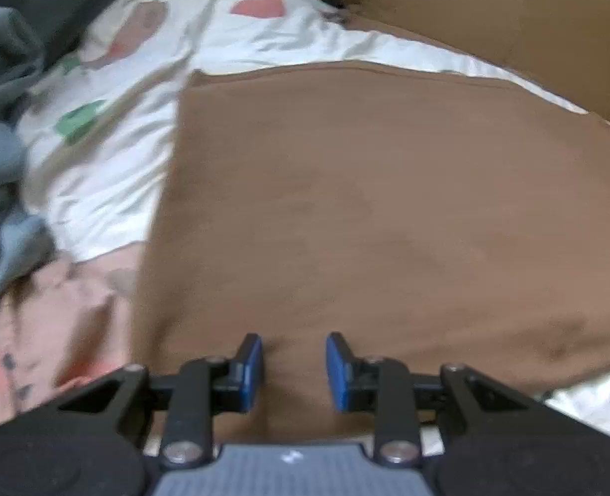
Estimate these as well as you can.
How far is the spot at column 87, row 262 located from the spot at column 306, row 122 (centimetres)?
approx. 19.6 cm
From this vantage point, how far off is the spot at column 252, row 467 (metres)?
approx. 0.054 m
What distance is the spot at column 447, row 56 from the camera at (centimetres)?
approx. 42.4 cm
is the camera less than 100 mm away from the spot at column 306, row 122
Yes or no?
no
